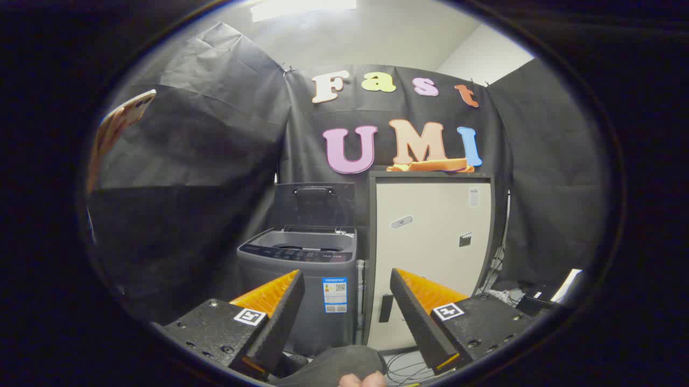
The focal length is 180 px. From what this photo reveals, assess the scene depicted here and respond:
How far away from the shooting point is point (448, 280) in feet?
1.35

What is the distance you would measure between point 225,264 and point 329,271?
45.7 centimetres

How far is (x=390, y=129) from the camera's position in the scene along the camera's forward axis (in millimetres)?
886

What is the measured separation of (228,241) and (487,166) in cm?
144.9

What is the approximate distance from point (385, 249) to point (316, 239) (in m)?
0.35

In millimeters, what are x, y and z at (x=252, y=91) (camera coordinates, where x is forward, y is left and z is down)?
(589, 461, -601)

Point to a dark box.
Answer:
[533, 302]

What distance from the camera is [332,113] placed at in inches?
35.89

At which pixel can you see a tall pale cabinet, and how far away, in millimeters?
[430,242], 406 millimeters

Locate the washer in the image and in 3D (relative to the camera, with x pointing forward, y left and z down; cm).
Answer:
(314, 290), at (41.5, 9.3, 28.0)

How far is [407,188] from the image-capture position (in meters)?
0.40

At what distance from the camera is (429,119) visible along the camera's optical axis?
0.87 metres

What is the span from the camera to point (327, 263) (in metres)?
0.42

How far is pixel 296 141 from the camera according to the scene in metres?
0.90

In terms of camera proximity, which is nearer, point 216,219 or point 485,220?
point 485,220

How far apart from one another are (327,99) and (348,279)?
1065mm

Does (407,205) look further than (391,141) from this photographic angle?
No

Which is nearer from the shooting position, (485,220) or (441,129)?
(485,220)

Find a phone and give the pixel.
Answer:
[121,121]

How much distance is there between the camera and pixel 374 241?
41.0 centimetres

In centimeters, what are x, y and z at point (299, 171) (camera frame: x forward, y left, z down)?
(92.1, 27.2, -18.3)
